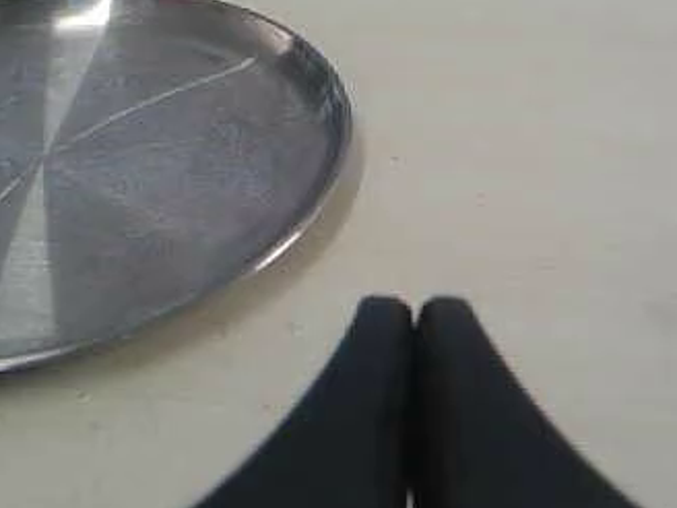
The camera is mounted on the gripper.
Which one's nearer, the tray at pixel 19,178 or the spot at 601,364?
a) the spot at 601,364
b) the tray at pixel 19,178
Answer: a
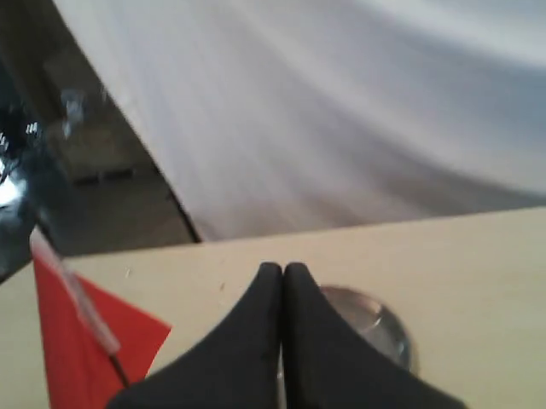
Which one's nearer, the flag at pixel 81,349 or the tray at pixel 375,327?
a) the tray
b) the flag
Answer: b
